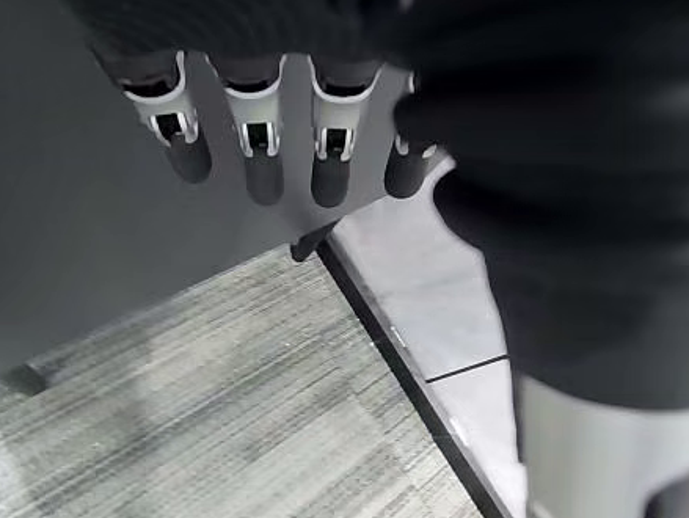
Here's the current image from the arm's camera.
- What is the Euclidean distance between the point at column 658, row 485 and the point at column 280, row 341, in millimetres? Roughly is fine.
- roughly 594mm
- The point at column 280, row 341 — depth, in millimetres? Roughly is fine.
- 658mm from the camera.
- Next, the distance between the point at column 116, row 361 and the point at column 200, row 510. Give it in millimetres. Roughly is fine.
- 196mm
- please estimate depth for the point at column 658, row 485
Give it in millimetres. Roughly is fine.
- Roughly 84mm from the viewpoint.
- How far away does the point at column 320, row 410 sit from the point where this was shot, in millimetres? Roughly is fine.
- Close to 643mm.
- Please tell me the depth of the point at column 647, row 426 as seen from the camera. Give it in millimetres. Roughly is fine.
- 78mm, roughly.
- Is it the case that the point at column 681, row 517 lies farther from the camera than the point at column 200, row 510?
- No.
